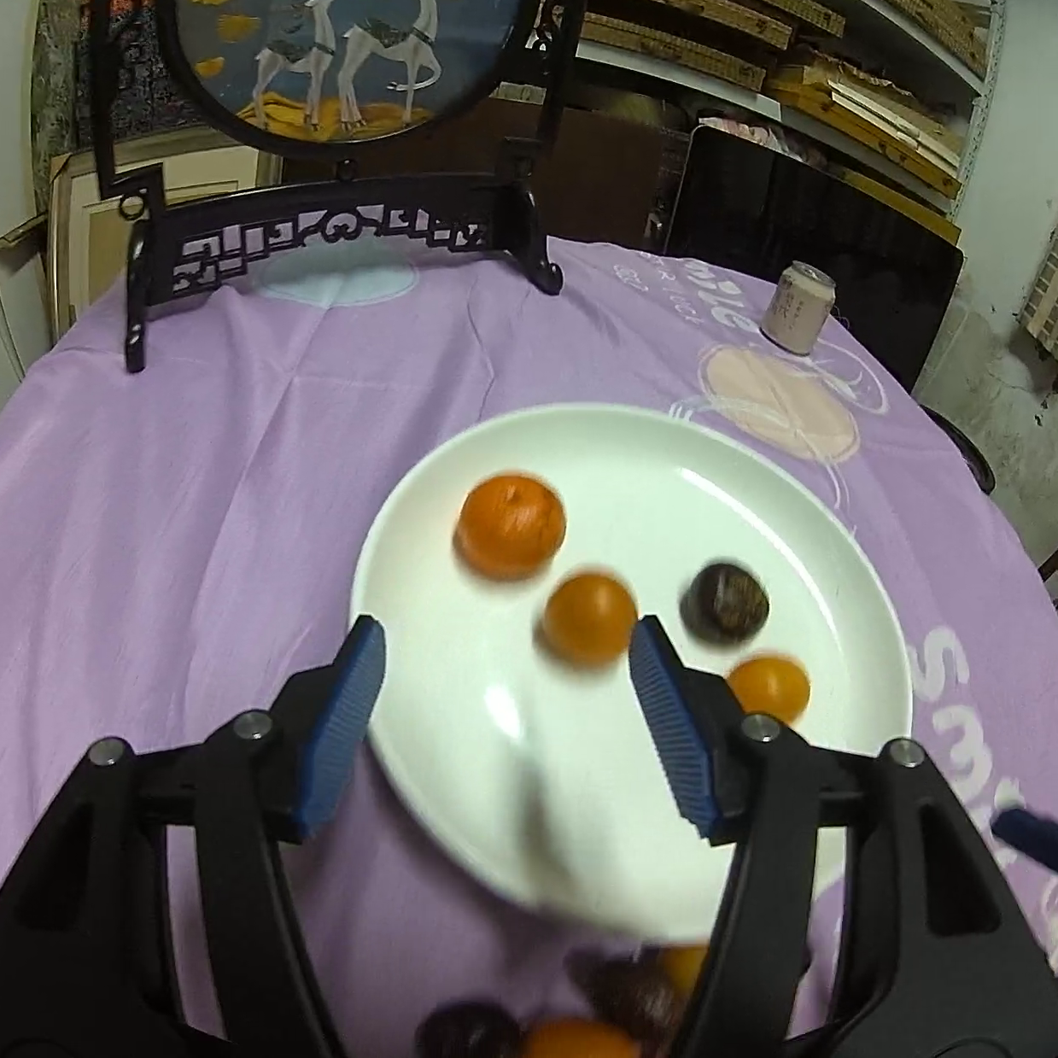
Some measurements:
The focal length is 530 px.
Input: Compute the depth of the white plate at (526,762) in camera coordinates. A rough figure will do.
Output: Close to 17 centimetres.
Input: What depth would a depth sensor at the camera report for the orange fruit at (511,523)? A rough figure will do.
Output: That's 21 centimetres.
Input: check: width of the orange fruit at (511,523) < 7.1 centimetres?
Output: Yes
